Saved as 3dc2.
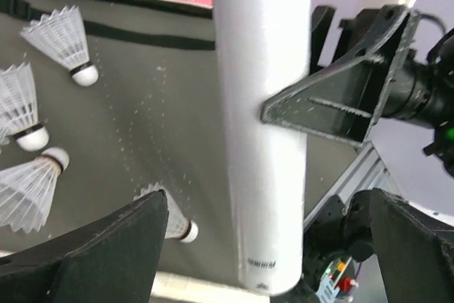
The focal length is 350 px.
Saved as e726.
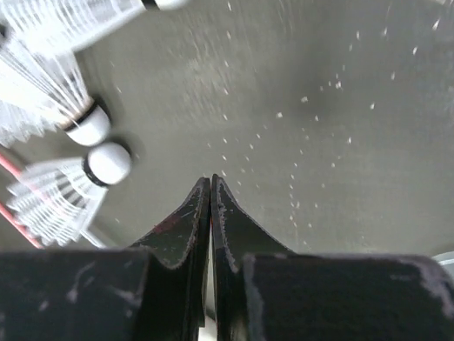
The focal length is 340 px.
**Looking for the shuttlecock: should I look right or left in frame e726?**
Left.

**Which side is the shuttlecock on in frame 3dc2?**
Left.

